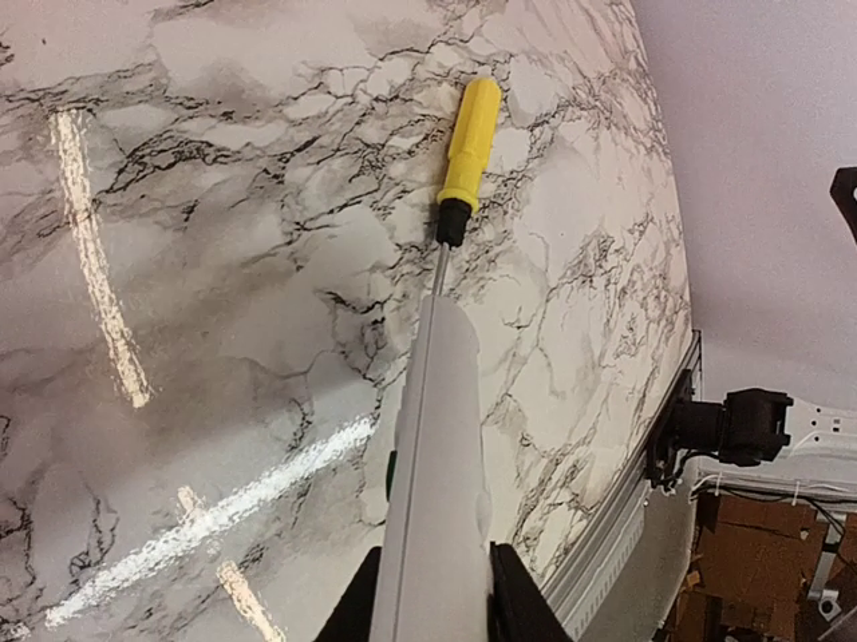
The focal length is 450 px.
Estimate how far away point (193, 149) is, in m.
0.122
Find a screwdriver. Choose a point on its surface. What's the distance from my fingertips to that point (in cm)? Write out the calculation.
Where the fingertips would meet: at (441, 564), depth ≈ 9.3 cm
Screwdriver: at (480, 106), depth ≈ 20.4 cm
Ahead = object depth - fingertip depth = 20.4 - 9.3 = 11.1 cm
Right of the fingertips ≈ 2.0 cm
Down from the fingertips ≈ -16.4 cm
Distance = sqrt(ahead^2 + right^2 + down^2) = sqrt(11.1^2 + 2.0^2 + (-16.4)^2) = 19.9 cm
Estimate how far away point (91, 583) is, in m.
0.095
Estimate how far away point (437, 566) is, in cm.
6.4
